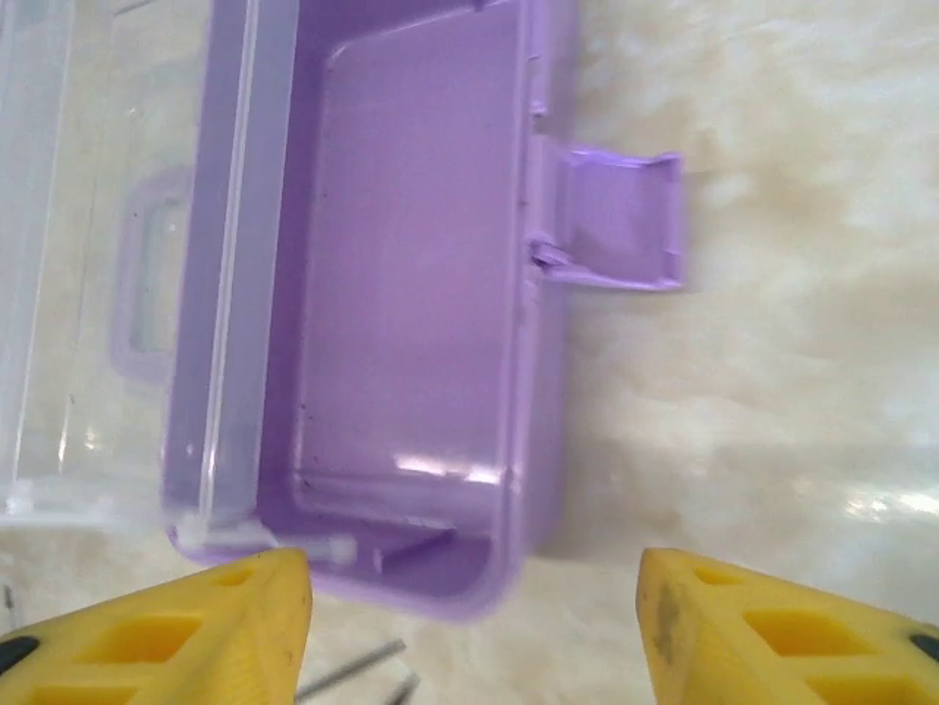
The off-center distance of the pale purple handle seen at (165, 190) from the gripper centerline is 7.5 in to the left.
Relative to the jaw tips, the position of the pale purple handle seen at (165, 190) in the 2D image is higher.
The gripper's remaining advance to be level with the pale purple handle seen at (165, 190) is 11.9 in.
